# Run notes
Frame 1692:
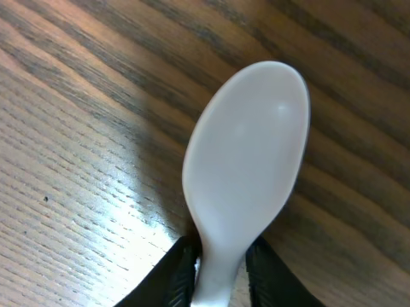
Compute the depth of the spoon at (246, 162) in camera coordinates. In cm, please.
8.1 centimeters

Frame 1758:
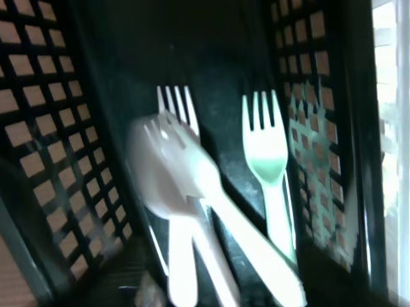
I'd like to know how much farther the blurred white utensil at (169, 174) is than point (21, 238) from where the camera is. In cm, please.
7.4 centimeters

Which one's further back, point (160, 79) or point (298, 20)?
Point (160, 79)

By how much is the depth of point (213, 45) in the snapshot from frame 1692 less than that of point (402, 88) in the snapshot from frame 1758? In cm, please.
7.4 centimeters

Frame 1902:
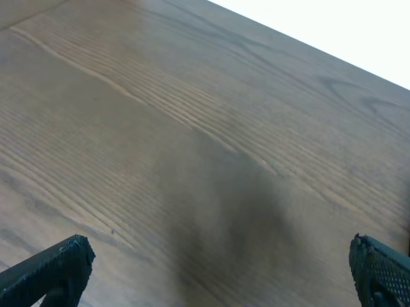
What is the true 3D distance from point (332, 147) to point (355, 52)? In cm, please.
25.4 centimeters

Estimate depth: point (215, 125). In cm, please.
41.5 centimeters

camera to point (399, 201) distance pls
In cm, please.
37.7 centimeters

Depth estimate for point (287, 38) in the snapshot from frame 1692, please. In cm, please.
7.5 centimeters

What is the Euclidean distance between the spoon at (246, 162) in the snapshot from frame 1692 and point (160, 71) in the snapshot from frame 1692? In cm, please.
3.6 centimeters

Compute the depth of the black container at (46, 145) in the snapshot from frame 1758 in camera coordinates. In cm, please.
11.0 centimeters

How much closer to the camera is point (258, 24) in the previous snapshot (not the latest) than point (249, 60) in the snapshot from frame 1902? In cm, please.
37.2 centimeters

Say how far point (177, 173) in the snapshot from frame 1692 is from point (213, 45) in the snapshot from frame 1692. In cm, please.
4.0 centimeters

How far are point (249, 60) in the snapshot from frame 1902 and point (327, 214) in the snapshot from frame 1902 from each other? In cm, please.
31.4 centimeters

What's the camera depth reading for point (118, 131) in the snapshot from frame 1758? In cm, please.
16.7 centimeters

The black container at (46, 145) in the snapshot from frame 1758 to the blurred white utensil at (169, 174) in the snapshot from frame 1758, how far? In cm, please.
7.5 centimeters

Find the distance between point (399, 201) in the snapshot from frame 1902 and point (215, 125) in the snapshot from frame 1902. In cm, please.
28.4 centimeters

